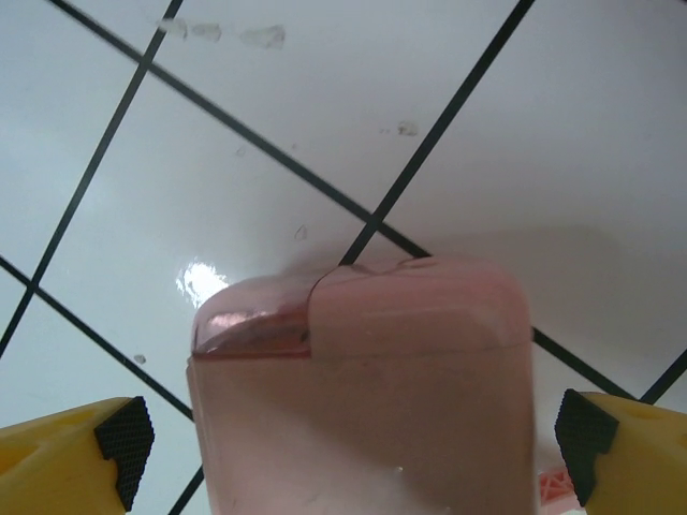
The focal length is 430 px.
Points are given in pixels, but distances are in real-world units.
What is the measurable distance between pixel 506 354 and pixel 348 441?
0.128ft

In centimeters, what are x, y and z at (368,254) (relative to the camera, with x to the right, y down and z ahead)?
(0.8, -0.2, 14.1)

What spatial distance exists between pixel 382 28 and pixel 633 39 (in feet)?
0.23

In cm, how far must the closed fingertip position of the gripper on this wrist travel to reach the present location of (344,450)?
0.8

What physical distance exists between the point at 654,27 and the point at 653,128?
0.03m

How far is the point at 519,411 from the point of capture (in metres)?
0.09

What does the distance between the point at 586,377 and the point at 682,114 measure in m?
0.08

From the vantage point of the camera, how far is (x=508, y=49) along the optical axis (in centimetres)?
12.5

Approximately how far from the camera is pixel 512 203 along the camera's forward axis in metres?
0.13

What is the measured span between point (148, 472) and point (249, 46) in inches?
6.51

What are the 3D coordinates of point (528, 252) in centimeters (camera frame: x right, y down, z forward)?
(5.7, -0.3, 13.0)

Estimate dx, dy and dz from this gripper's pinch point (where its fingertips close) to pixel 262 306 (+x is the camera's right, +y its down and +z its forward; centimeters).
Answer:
(-2.0, -2.4, 0.4)

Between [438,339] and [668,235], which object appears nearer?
[438,339]

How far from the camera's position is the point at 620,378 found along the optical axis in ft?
0.42

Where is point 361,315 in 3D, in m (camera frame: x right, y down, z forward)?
(0.004, 0.011, 0.089)

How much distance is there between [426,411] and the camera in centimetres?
8.9

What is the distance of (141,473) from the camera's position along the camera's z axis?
3.63 inches

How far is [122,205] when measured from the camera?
0.516 feet

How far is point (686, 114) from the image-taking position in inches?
4.62

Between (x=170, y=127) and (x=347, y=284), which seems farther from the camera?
(x=170, y=127)

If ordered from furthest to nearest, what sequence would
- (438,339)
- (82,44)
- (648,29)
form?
(82,44) → (648,29) → (438,339)

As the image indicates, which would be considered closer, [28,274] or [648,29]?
[648,29]

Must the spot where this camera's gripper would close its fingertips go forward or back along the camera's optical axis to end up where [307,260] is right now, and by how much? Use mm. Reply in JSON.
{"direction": "forward", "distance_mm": 52}

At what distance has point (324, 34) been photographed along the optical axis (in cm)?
13.6

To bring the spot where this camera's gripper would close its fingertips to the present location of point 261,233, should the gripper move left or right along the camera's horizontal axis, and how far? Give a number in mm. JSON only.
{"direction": "left", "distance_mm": 30}

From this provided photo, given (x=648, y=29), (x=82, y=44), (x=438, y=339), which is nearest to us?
(x=438, y=339)
